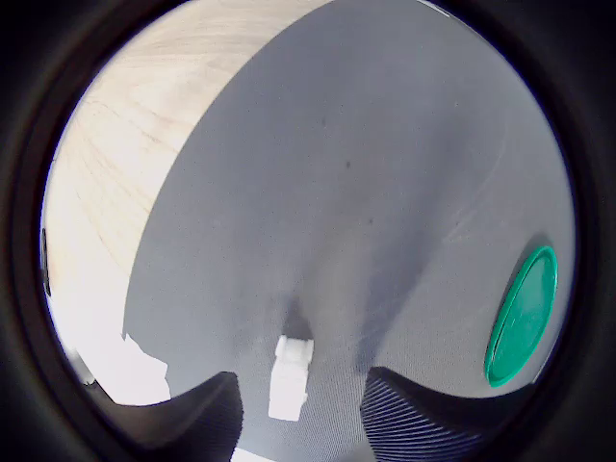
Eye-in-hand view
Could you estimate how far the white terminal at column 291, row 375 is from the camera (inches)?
3.5 inches
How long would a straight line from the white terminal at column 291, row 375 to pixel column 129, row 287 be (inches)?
3.2 inches
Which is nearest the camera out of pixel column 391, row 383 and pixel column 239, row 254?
pixel column 391, row 383
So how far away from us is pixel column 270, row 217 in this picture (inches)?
3.4 inches
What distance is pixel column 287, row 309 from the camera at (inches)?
3.5 inches
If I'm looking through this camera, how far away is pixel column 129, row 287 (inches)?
3.6 inches
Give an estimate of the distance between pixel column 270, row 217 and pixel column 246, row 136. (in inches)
1.2 inches
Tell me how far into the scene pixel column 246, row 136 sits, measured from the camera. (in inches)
3.4 inches
